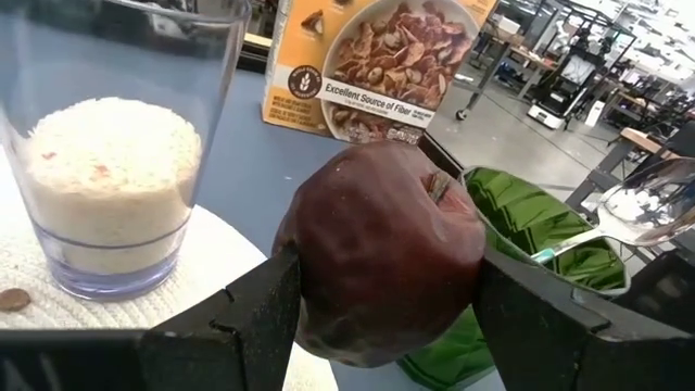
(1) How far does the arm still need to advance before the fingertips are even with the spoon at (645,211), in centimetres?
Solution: 5.5
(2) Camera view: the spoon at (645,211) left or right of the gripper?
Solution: right
